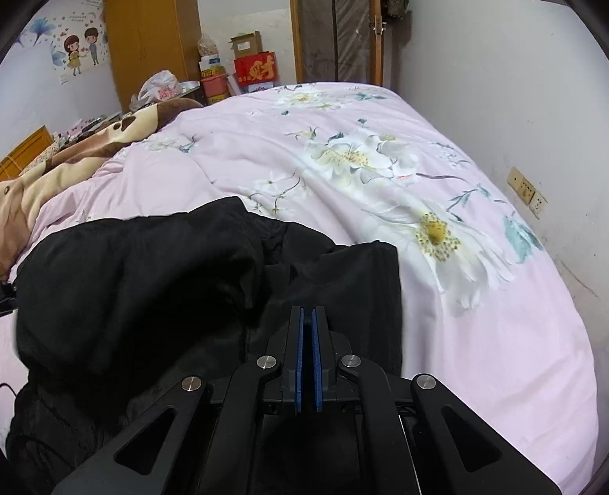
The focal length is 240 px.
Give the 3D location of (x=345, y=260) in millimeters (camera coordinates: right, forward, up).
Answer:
(27, 158, -9)

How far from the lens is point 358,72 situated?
220.5cm

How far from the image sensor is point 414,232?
22.2 centimetres

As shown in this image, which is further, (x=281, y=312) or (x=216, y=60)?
(x=216, y=60)

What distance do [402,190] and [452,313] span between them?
15.9 centimetres

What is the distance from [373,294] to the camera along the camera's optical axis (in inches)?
5.69

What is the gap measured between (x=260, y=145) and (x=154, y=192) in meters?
0.23

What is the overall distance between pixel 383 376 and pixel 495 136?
4.356 ft

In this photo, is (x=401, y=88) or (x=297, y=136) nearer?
(x=297, y=136)

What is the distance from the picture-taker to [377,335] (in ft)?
0.44

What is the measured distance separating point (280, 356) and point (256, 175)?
34.5 cm

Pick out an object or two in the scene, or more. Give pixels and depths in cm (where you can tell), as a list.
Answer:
- jacket (150,288): 12.0 cm
- plastic bag (160,89): 127.9 cm
- wooden wardrobe (150,38)
- wooden door (334,34)

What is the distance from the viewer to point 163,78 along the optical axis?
123.9cm

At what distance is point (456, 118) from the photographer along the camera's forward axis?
1.12 m

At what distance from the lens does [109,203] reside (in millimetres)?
417

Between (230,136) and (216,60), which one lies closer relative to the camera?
(230,136)

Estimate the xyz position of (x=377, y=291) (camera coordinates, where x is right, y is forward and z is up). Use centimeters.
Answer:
(4.6, 14.6, -2.7)

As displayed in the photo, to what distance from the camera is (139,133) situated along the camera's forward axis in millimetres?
702
